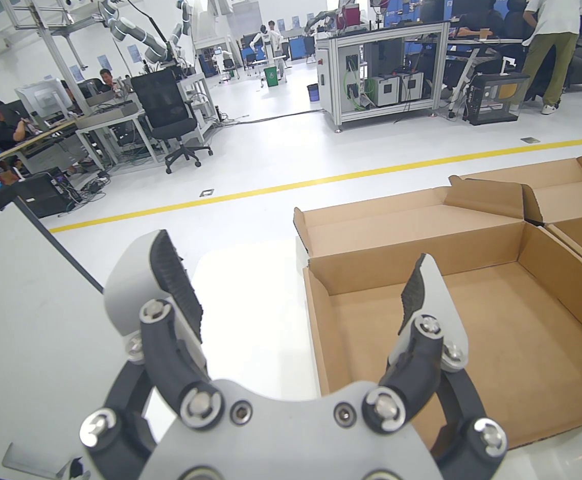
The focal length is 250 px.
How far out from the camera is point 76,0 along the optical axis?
303.5 cm

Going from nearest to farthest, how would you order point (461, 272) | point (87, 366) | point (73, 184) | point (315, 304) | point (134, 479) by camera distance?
point (134, 479) → point (315, 304) → point (461, 272) → point (87, 366) → point (73, 184)

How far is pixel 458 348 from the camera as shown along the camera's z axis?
0.250ft

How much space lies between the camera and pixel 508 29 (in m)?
2.22

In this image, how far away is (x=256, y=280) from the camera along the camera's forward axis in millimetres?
426

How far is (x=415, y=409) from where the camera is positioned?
0.202ft

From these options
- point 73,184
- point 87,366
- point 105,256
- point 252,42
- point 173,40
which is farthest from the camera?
point 252,42

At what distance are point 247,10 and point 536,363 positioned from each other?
7521 mm

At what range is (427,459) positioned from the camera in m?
0.05

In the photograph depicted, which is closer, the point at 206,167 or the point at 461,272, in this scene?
the point at 461,272

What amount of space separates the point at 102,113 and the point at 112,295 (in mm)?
4195

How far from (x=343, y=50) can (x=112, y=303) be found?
3333 mm

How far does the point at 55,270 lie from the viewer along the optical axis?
45.3cm

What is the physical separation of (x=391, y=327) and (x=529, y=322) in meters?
0.17

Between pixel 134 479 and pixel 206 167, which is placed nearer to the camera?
pixel 134 479

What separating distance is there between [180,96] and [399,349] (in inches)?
141.56

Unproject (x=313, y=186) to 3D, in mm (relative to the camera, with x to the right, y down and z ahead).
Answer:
(198, -471, 2150)

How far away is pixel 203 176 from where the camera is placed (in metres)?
2.74

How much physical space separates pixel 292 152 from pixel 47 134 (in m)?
3.11

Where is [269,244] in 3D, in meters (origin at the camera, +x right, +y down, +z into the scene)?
(-0.044, 0.009, 0.494)

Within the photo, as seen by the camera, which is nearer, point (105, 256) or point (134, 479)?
point (134, 479)

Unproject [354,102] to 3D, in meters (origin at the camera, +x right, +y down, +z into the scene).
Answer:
(0.772, -1.659, 2.929)

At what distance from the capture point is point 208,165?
2.96m
